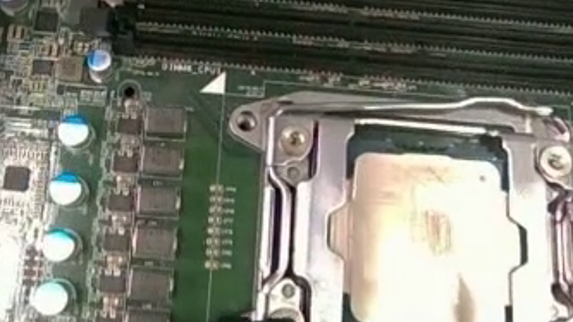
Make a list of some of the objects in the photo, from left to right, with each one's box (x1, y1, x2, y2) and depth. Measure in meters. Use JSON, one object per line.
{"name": "cylindrical capacitor", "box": [29, 279, 74, 317], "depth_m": 0.163}
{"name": "cylindrical capacitor", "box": [40, 227, 81, 263], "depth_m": 0.166}
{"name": "cylindrical capacitor", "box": [48, 172, 88, 207], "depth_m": 0.169}
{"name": "cylindrical capacitor", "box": [57, 114, 95, 150], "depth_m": 0.173}
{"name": "cylindrical capacitor", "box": [86, 48, 114, 83], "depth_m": 0.178}

